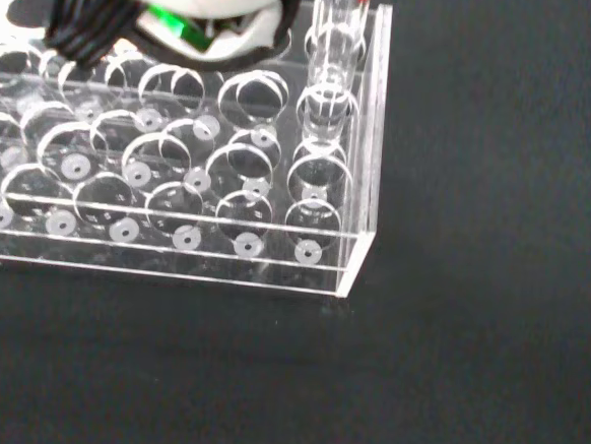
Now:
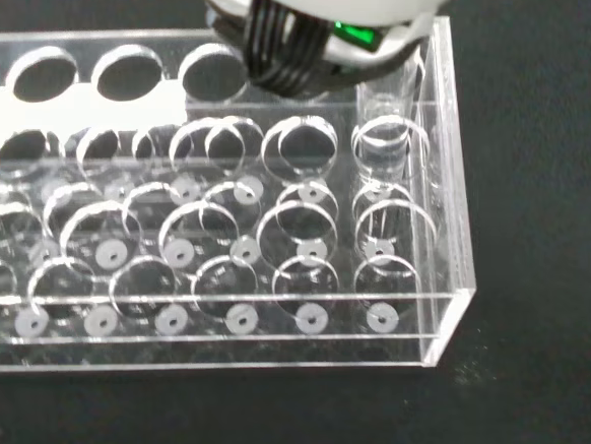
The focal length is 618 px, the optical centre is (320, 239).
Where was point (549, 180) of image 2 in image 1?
[434, 149]
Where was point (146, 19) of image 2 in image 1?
out of view
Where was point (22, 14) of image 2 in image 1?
out of view
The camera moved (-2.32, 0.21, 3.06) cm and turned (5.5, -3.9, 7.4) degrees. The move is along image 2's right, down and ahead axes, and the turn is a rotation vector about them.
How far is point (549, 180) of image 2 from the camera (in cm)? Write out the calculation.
Same point in image 1: (434, 149)
Lens distortion: small
With the camera's turn undone = (434, 149) rotated by (-5.5, 3.9, -7.4) degrees = (468, 191)
Shift in x = 468 − 549 = -81 px
Pixels from centre = 468 − 320 = 148 px
Depth = (focal length × move right − pixels from centre × move ahead) ÷ shift = (618 × (-2.32) − 148 × 3.06) ÷ (-81) = (-1433.76 − 452.88) ÷ (-81) = -1886.64 ÷ (-81) = 23.3 cm
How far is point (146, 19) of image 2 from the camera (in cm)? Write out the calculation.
Same point in image 1: out of view, so can't triangulate
Estimated depth ≈ 27.5 cm
